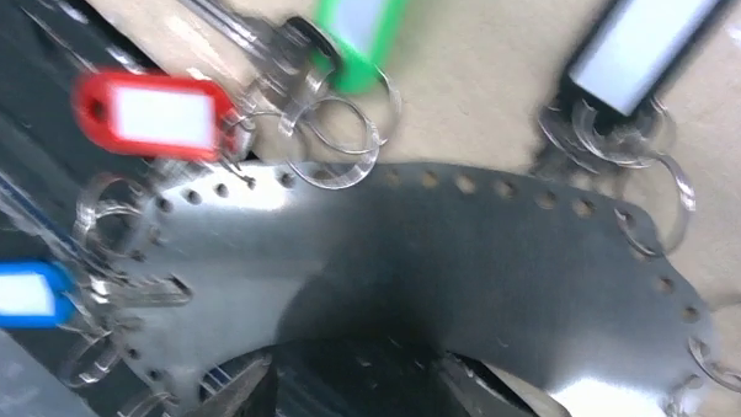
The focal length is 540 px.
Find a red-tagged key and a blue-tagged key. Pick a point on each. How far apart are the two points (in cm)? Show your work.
Red-tagged key: at (145, 115), depth ≈ 14.8 cm
Blue-tagged key: at (15, 293), depth ≈ 17.8 cm
Offset across the image ≈ 7.6 cm
Depth offset = 17.8 - 14.8 = 3.0 cm
Total distance = √(offset across the image² + depth offset²) = √(7.6² + 3.0²) = 8.2 cm
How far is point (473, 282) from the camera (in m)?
0.14
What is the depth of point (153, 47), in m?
0.15
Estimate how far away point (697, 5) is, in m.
0.11
